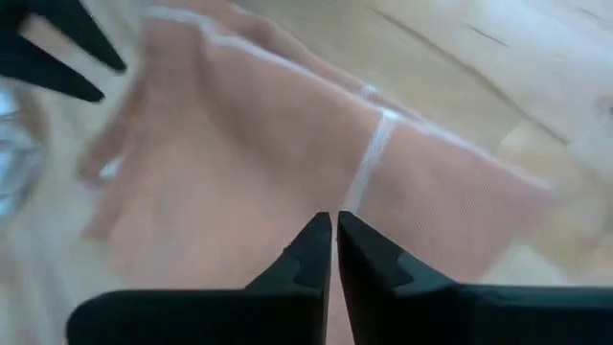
Prompt: How far does point (589, 250) lie from the point of view of this shot?
Response: Roughly 13.2 centimetres.

Prompt: Estimate the depth separation of point (388, 84) relative to point (356, 278).
Response: Roughly 10.1 centimetres.

Prompt: Camera-to-point (98, 227) range?
Response: Roughly 26.2 centimetres.

